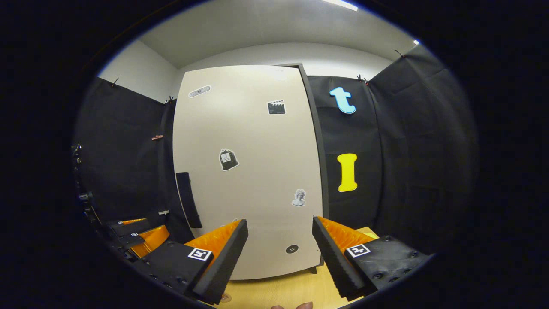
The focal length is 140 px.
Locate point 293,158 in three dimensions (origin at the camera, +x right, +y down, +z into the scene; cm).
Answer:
(4.2, 0.2, 31.4)

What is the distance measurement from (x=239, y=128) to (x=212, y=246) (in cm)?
27.3

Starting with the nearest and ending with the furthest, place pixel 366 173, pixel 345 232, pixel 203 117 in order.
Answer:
1. pixel 345 232
2. pixel 203 117
3. pixel 366 173

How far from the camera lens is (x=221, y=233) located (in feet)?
0.344

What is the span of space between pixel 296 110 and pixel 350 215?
2.894ft

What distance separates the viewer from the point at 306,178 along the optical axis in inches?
12.42

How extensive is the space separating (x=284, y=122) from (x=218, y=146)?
165mm

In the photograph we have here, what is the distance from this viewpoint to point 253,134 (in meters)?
0.305

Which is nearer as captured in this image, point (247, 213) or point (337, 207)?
point (247, 213)

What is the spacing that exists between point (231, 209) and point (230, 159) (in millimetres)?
130

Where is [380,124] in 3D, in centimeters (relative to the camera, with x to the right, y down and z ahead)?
(73.3, -26.7, 73.5)

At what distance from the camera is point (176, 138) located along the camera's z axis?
0.274 m

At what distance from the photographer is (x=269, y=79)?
31.7cm

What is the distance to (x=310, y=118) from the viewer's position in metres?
0.322

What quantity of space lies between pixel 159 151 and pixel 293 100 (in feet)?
2.978

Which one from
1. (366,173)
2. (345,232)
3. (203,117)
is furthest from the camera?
(366,173)

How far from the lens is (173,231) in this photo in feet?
2.164

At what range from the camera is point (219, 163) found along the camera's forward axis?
0.956ft

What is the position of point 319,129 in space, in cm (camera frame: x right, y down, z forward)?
(10.9, -7.9, 32.0)

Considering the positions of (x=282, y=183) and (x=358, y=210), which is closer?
(x=282, y=183)

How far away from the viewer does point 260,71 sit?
1.033 feet

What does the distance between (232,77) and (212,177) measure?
300 millimetres

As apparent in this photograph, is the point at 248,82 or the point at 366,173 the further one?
the point at 366,173
